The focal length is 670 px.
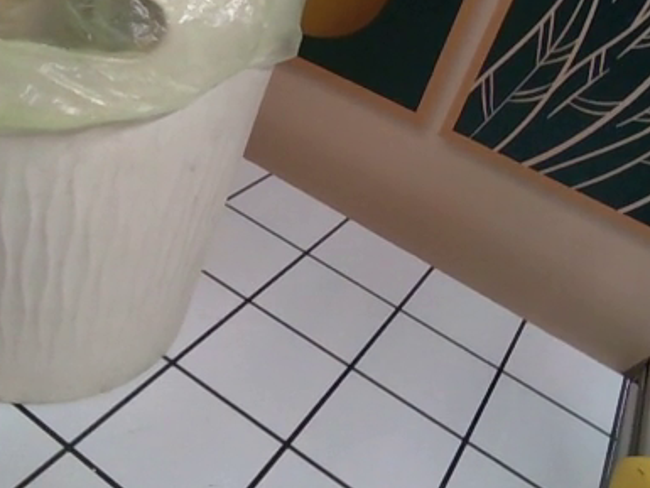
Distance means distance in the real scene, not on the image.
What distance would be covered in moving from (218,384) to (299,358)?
7.4 cm

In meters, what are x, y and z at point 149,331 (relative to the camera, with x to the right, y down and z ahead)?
(-0.109, 0.054, 0.407)

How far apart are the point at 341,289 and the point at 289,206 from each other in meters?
0.13

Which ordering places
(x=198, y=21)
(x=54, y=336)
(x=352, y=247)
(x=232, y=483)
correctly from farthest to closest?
(x=352, y=247)
(x=232, y=483)
(x=54, y=336)
(x=198, y=21)

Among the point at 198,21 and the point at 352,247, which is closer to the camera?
the point at 198,21

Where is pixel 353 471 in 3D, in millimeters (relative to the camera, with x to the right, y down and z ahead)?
(19, 152, 448)

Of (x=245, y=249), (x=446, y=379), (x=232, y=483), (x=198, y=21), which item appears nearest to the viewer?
(x=198, y=21)

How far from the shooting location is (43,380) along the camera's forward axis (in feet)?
1.27

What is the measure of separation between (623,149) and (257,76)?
1.423 ft

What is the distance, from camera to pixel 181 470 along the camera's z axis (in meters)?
0.40

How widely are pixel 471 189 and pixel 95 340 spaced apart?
1.483ft

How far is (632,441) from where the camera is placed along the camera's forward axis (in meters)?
0.56

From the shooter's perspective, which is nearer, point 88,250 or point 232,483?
point 88,250

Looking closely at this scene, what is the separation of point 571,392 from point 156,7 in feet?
1.59

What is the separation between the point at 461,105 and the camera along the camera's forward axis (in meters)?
0.68

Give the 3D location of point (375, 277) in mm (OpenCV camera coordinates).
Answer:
(47, 32, 636)

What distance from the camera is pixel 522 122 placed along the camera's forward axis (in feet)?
2.16

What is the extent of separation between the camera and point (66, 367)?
1.256 feet

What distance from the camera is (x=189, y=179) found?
1.057 ft

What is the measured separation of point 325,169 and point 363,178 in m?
0.05

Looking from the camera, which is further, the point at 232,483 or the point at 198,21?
the point at 232,483

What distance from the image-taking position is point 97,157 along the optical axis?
28.5cm

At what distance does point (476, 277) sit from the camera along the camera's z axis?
0.74 metres
